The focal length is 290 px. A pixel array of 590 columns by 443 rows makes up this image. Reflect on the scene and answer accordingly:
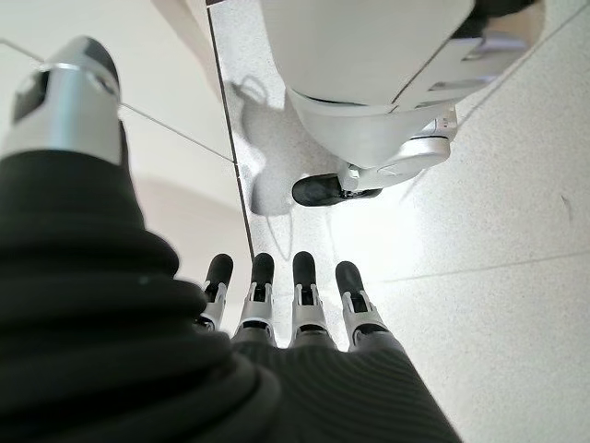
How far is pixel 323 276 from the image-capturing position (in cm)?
61.2

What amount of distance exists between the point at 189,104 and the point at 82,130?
39.3 centimetres

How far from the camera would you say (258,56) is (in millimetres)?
656

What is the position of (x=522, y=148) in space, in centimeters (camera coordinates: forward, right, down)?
(58.4, 48.1, -11.1)

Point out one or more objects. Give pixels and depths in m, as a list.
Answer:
- pale speckled floor (497, 231): 0.577 m

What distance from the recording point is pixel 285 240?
624mm

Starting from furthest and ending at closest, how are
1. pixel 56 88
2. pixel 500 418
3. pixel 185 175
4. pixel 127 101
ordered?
pixel 500 418 → pixel 185 175 → pixel 127 101 → pixel 56 88

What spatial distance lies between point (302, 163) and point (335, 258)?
21.4 centimetres

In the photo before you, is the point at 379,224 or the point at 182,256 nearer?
the point at 182,256

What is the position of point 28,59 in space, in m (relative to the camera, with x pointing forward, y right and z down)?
(0.200, -0.165, -0.097)

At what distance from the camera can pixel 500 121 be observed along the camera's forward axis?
23.30 inches

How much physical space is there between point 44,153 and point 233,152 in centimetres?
53.9

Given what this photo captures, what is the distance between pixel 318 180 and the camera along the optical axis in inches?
23.36

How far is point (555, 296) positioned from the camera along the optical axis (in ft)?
1.840

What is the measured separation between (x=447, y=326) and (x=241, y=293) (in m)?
0.407

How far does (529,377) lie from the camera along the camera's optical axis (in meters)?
0.554

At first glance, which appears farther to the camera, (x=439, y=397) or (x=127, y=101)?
(x=439, y=397)

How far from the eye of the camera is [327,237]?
615 mm
